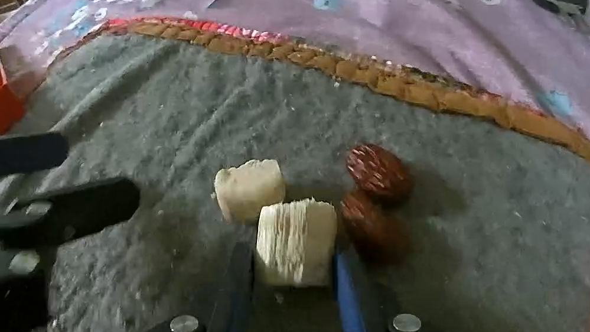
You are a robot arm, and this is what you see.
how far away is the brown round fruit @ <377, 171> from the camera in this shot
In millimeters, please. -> 137
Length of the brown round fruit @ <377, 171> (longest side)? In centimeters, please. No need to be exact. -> 3
